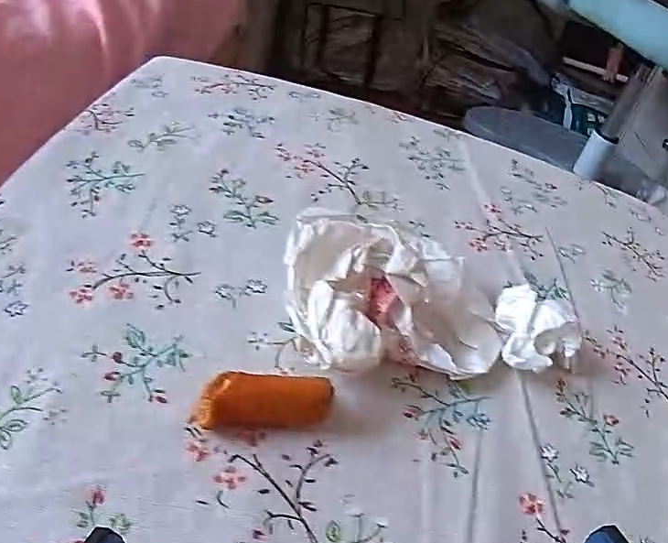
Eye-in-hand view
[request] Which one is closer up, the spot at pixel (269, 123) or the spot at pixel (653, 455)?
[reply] The spot at pixel (653, 455)
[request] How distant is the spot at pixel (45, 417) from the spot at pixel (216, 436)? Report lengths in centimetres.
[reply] 6.7cm
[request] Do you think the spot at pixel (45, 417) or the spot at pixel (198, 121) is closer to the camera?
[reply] The spot at pixel (45, 417)
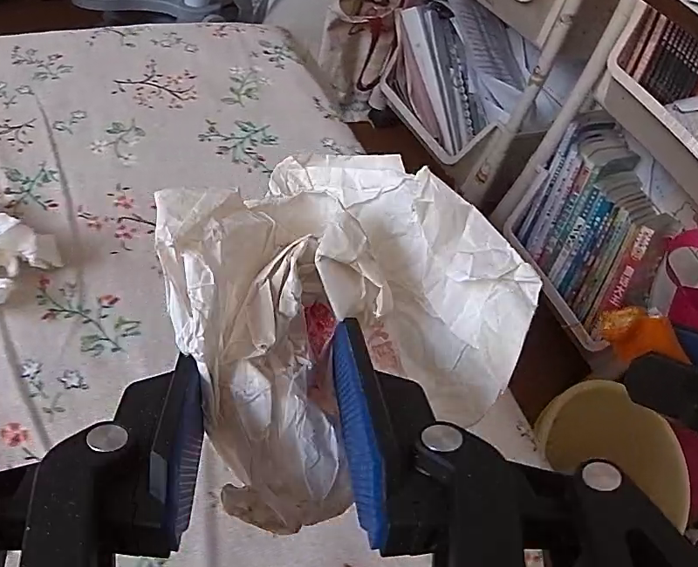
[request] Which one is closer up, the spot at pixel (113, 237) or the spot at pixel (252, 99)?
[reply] The spot at pixel (113, 237)
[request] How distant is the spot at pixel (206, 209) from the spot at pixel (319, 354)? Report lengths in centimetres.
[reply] 4.1cm
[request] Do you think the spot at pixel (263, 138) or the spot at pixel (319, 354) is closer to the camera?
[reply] The spot at pixel (319, 354)
